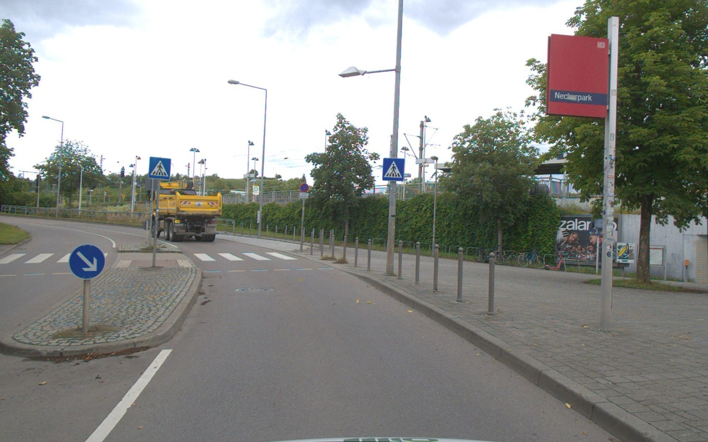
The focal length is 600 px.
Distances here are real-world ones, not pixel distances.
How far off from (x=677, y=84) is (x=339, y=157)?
2856 cm

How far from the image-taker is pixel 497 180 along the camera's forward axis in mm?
36197

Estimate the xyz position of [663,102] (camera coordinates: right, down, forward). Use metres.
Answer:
(9.09, -3.27, 17.79)

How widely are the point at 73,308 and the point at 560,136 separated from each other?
15498 millimetres

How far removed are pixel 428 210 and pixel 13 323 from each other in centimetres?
3475

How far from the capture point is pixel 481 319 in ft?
28.2

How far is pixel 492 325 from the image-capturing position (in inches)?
316

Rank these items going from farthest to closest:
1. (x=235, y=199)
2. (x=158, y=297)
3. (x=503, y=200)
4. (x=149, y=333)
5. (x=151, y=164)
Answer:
(x=235, y=199) > (x=503, y=200) > (x=151, y=164) > (x=158, y=297) > (x=149, y=333)

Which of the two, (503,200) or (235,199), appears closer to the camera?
(503,200)

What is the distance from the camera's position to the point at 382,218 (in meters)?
44.6

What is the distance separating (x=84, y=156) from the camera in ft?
243

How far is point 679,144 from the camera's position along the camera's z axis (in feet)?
56.4

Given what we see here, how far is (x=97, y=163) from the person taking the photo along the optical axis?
72394 millimetres

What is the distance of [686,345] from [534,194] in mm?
31965

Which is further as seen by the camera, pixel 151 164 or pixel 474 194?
pixel 474 194

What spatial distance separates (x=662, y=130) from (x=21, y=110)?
40.1m

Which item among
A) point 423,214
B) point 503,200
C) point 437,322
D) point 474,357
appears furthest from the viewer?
point 423,214

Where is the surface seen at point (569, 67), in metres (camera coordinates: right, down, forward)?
(2.76, -1.87, 7.80)

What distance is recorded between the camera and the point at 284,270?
704 inches

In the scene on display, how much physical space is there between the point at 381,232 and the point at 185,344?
3768 centimetres

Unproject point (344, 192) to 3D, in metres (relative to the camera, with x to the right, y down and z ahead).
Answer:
(-1.11, -1.74, 43.71)

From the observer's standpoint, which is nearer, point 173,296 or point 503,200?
point 173,296

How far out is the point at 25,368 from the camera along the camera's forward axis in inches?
245
